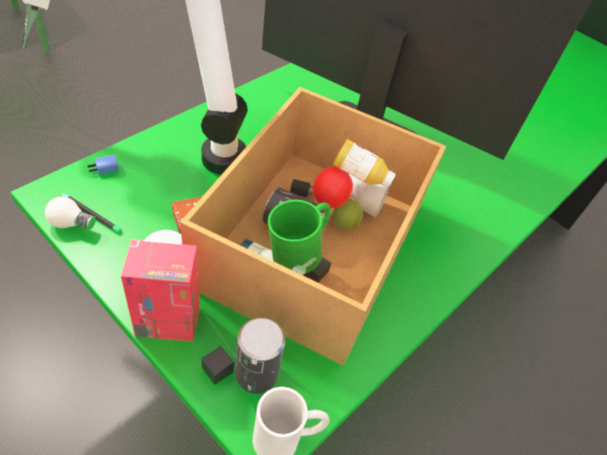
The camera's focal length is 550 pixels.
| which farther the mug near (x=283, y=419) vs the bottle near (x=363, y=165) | the bottle |
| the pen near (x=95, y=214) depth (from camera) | 0.996 m |
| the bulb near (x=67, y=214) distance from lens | 0.947 m |
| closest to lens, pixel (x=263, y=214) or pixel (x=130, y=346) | pixel (x=263, y=214) |
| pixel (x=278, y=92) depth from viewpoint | 1.310 m |
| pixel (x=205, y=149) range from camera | 1.103 m |
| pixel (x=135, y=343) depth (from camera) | 0.878 m |
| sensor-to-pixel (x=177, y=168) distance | 1.109 m |
